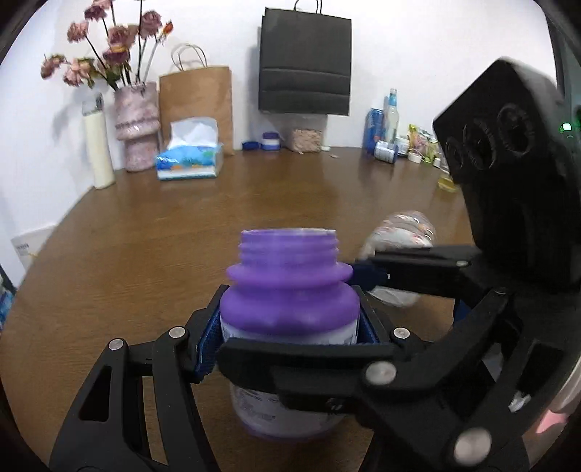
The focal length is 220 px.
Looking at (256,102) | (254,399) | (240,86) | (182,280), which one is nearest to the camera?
(254,399)

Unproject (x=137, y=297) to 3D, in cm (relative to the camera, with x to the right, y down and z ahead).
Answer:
(-14.8, 6.5, 17.4)

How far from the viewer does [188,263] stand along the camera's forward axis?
0.222m

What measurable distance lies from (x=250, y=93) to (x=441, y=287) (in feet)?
2.281

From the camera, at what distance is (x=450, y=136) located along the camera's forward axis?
0.092m

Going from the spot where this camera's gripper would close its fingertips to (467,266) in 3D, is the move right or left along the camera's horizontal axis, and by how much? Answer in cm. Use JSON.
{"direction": "right", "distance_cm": 9.4}

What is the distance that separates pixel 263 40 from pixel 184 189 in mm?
436

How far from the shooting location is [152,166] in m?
0.516

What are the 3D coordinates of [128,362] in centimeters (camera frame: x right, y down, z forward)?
(-5.6, 4.6, 5.3)

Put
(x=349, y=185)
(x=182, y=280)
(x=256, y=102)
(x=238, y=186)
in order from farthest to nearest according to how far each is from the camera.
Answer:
(x=256, y=102)
(x=349, y=185)
(x=238, y=186)
(x=182, y=280)

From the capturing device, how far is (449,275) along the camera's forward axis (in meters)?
0.094

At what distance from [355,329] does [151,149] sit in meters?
0.634

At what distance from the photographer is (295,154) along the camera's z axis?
626 millimetres

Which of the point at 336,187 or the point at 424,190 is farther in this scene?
the point at 424,190

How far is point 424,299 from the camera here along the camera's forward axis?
0.634ft

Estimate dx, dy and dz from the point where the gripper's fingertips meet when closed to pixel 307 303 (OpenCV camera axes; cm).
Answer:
(0.7, -1.0, -5.8)

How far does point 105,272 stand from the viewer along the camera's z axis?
0.629ft

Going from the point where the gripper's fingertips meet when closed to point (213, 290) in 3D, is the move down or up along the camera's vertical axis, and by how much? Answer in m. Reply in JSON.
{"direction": "down", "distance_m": 0.021}

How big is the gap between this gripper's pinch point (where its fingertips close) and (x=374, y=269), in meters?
0.052

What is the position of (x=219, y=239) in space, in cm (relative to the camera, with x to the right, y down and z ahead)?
(-8.4, 1.1, 26.2)

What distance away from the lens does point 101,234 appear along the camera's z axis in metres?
0.251

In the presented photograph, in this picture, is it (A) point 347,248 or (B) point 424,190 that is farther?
(B) point 424,190

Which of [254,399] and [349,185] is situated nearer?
[254,399]

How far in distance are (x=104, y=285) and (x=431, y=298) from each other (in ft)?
1.156

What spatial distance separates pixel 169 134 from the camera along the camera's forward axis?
52.5 centimetres

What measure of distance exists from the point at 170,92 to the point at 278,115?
348mm

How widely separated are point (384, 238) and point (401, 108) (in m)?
0.889
